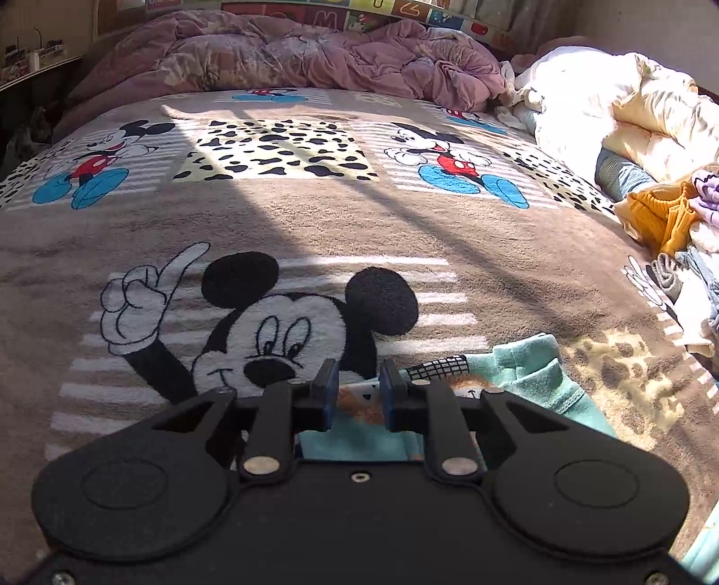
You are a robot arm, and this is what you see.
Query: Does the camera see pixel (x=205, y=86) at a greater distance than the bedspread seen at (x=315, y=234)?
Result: yes
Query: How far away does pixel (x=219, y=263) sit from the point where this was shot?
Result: 0.252 m
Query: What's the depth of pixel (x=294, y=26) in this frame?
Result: 0.952 m
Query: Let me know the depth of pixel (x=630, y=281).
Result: 0.356 m
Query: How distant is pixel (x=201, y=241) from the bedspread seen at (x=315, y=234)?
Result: 0.104 m
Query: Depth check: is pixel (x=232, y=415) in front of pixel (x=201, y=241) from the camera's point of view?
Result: yes
